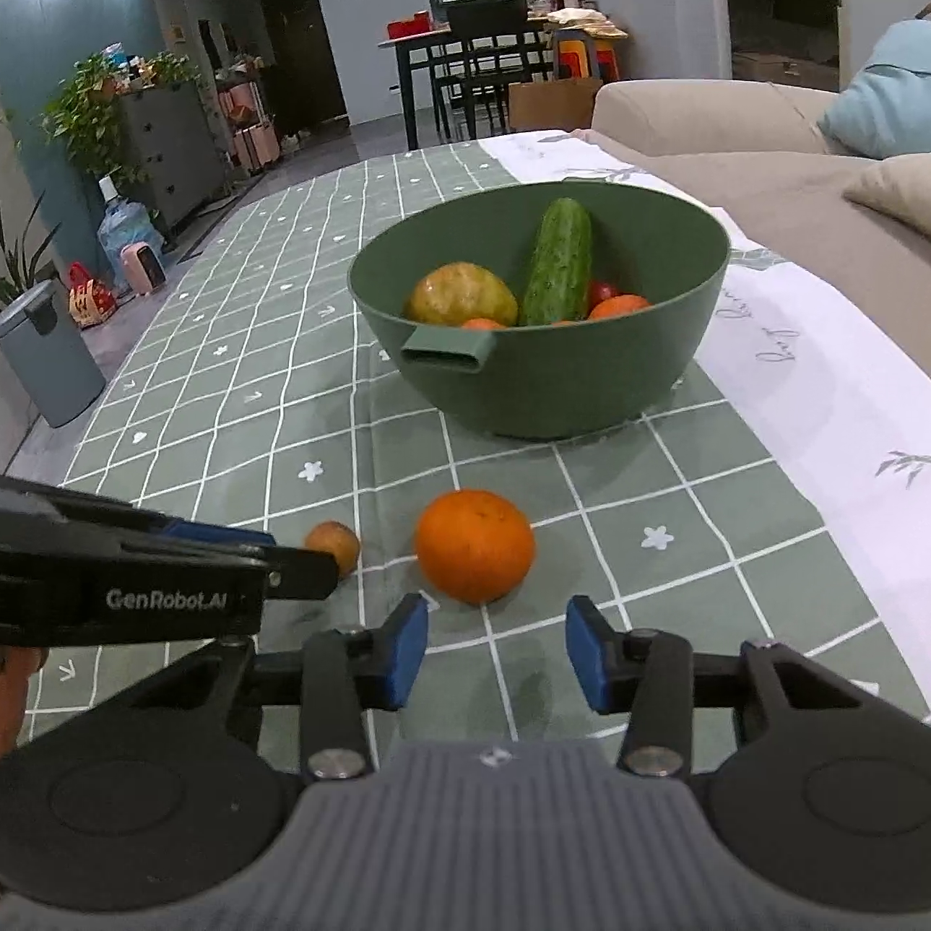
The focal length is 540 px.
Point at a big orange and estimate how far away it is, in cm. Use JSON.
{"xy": [474, 541], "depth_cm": 18.7}
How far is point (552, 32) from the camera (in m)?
2.050
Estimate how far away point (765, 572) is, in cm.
19.3
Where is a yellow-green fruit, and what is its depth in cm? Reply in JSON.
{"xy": [458, 293], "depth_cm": 27.1}
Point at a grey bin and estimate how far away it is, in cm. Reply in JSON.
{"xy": [41, 342], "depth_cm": 107.8}
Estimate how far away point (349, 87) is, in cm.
368.6
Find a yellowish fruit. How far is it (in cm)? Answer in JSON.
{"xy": [326, 531], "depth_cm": 21.6}
